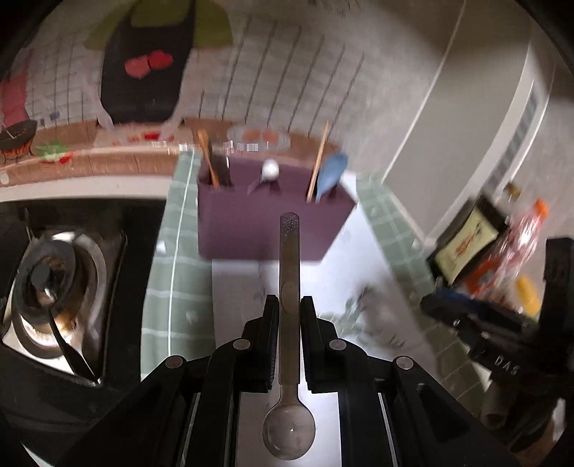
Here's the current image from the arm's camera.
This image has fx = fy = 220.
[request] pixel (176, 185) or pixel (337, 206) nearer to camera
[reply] Pixel (337, 206)
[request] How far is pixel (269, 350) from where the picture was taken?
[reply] 77 mm
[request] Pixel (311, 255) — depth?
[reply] 307 mm
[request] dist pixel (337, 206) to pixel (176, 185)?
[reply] 252 mm
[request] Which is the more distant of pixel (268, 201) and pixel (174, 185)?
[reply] Pixel (174, 185)
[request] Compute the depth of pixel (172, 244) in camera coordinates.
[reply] 260 mm
